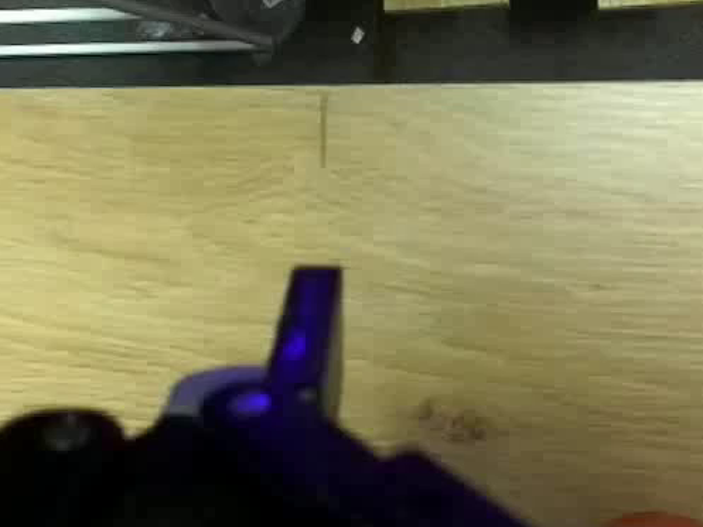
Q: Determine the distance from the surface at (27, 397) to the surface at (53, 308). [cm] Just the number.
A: 3.8
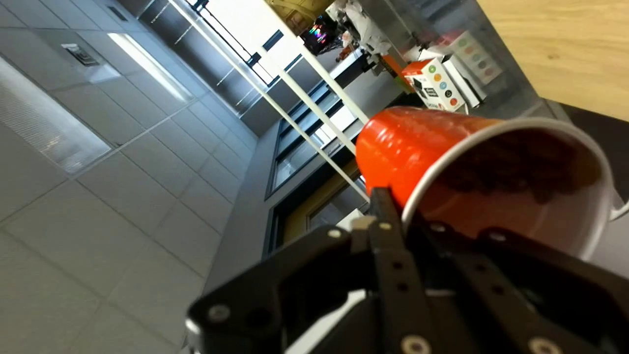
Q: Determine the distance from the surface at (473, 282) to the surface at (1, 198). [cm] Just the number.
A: 237.2
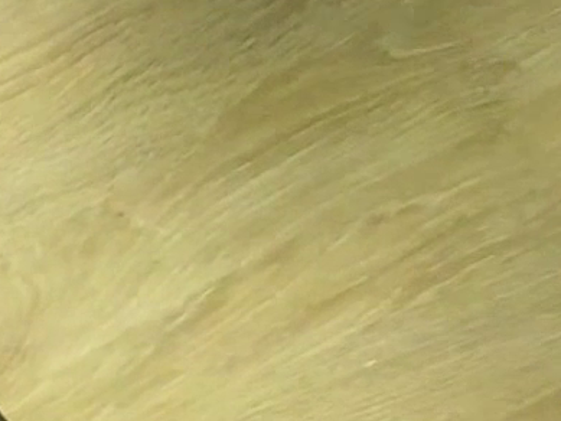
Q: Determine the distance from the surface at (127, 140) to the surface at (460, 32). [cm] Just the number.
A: 17.2
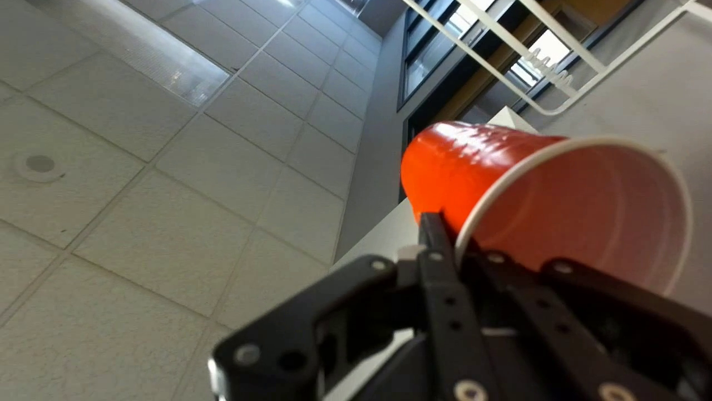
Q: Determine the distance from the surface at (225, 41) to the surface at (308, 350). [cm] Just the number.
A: 310.3
